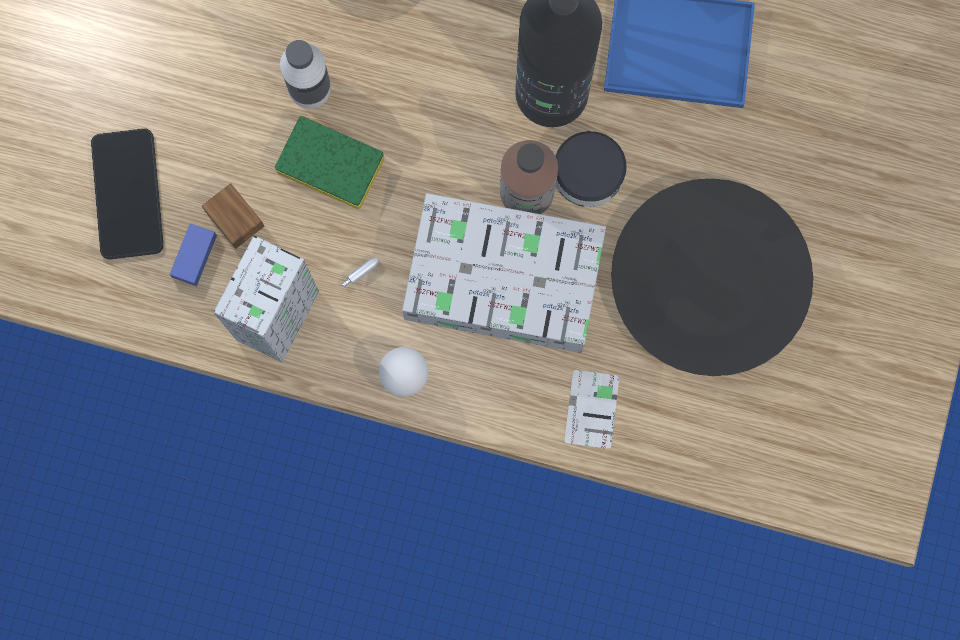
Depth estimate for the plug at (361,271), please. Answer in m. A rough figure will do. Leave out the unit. 2.0
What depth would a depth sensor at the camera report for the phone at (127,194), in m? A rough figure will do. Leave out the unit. 2.0
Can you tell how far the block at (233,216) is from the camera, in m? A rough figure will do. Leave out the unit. 2.0
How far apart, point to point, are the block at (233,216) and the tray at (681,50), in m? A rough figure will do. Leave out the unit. 0.6
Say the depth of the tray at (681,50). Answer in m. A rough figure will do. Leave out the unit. 2.0
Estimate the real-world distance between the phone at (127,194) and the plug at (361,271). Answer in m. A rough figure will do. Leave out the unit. 0.3
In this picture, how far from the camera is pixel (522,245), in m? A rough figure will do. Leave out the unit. 1.9
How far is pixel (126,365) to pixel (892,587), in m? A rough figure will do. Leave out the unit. 1.2
